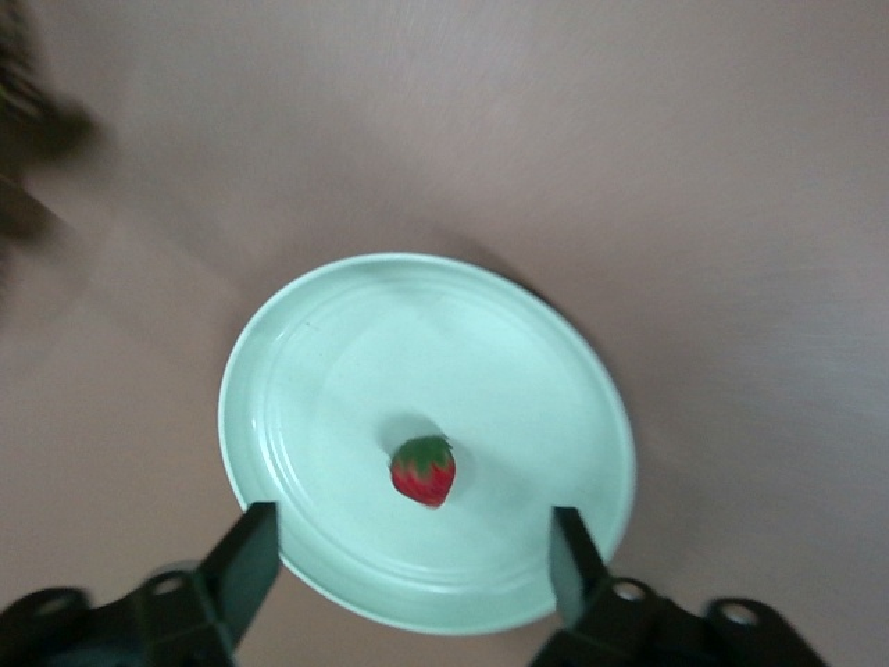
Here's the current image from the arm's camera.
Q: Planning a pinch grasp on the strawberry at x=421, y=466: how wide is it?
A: 1.2 inches.
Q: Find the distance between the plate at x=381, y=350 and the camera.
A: 10.0 inches.
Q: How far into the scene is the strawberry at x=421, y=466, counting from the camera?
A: 9.8 inches.
